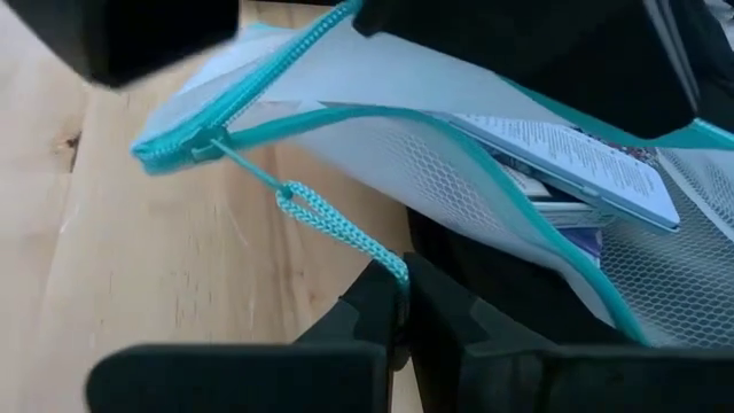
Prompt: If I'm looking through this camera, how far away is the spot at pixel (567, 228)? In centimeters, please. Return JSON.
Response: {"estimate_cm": 19.7}

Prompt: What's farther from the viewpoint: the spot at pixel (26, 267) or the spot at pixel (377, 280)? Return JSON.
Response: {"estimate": "spot at pixel (26, 267)"}

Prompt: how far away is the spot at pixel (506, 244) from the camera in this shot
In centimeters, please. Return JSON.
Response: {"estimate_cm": 17.5}

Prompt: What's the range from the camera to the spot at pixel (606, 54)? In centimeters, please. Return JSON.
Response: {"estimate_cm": 8.1}

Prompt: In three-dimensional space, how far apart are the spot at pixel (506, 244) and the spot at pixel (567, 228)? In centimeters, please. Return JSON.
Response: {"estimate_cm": 4.7}

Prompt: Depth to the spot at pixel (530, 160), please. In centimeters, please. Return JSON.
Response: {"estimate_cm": 18.2}

